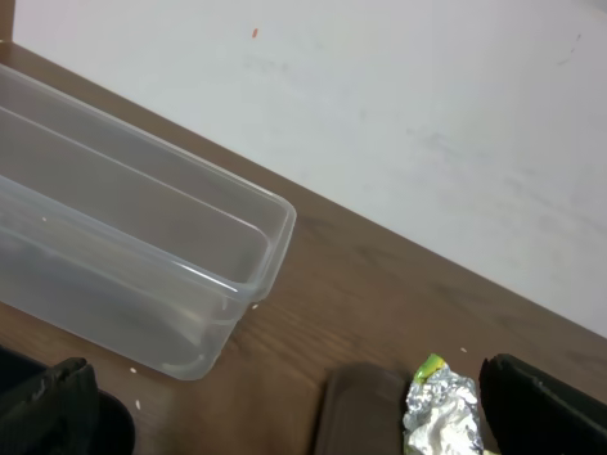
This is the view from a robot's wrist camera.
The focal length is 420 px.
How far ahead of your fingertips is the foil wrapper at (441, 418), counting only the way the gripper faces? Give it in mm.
133 mm.
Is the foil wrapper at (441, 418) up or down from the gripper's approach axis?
Down.
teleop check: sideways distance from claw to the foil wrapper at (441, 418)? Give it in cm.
Right 10.9 cm.
